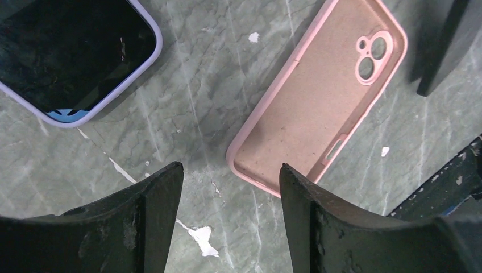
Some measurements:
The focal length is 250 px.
Left of the end effector or right of it, where's the black phone?
=> left
What's the remaining forward stroke to the black phone? A rough figure will do. Don't use digits.
=> twenty-eight millimetres
